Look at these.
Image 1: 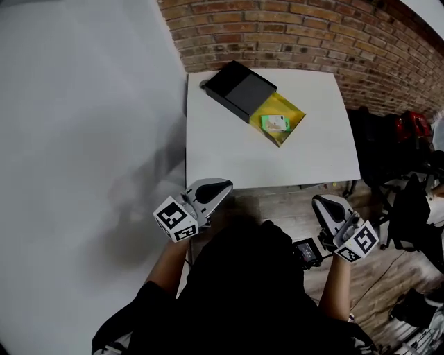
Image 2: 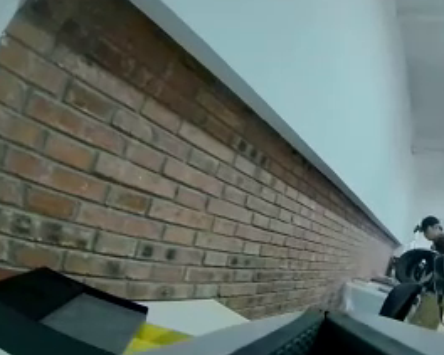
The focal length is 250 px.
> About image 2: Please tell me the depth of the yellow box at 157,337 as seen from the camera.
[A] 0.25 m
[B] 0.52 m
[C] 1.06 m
B
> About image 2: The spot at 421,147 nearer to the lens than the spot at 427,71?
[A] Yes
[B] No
B
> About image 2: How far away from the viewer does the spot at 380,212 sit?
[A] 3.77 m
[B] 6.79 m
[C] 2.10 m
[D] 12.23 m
C
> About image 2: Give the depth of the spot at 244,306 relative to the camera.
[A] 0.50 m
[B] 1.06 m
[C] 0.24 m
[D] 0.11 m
B
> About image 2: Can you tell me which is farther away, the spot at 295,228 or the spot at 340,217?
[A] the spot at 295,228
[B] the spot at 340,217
B
